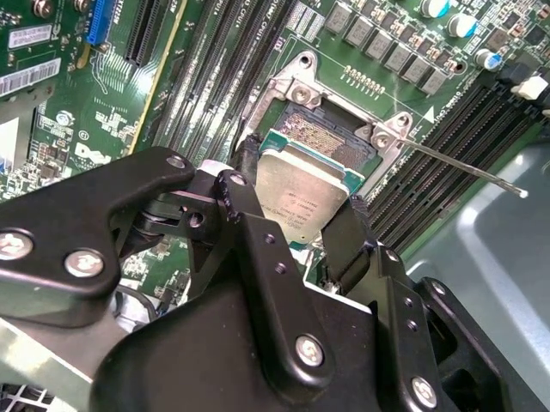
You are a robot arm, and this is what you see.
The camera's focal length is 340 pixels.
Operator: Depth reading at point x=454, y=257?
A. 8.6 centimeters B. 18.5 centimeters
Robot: B
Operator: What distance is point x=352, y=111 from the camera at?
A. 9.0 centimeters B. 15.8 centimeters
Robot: B
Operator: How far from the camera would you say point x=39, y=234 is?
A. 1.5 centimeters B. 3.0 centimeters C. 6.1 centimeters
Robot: C
